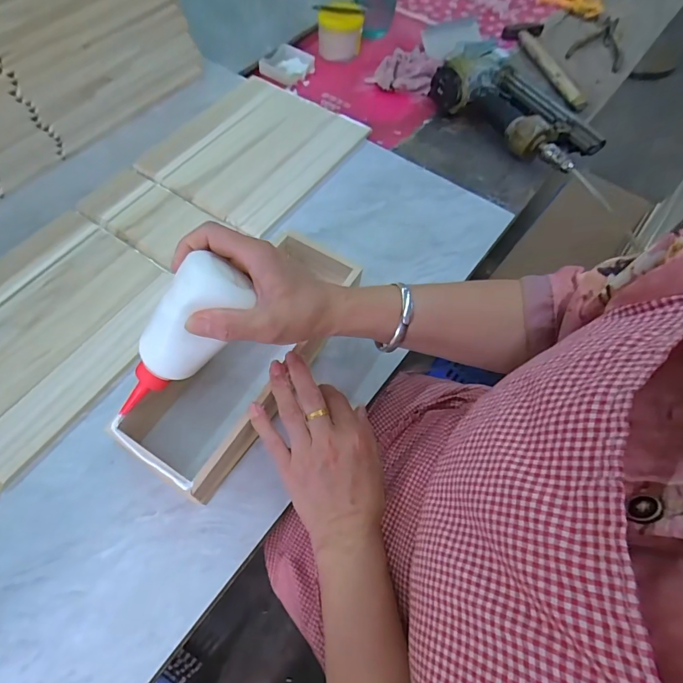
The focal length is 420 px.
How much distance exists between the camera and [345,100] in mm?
732

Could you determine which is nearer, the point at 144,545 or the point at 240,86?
the point at 144,545

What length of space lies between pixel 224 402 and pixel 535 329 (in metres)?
0.29

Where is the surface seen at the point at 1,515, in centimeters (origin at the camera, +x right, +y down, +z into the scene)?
(-30.5, 15.6, 34.3)

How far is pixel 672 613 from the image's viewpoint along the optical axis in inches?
6.06

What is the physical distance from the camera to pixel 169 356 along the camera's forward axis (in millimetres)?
315

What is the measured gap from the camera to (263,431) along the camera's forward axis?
35.0cm

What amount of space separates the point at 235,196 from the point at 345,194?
0.495ft

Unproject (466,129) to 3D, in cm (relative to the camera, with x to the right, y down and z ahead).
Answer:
(19.3, -33.4, 70.3)

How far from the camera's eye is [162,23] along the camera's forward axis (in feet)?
1.98

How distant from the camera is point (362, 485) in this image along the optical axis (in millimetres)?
346

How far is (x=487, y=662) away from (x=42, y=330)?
49.0cm

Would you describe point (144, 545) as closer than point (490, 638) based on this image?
No

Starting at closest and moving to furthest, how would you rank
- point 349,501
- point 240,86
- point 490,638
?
point 490,638 < point 349,501 < point 240,86

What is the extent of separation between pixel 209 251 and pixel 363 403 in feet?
0.72

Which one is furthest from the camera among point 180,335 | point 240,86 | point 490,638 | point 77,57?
point 240,86

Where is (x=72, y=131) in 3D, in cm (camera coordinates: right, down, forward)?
(-37.8, -29.1, 56.6)

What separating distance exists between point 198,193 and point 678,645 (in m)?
0.59

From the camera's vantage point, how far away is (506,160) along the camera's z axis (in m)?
0.67

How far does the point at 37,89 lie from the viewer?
511 millimetres

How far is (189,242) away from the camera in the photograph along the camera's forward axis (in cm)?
31.3

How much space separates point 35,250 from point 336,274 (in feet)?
1.25
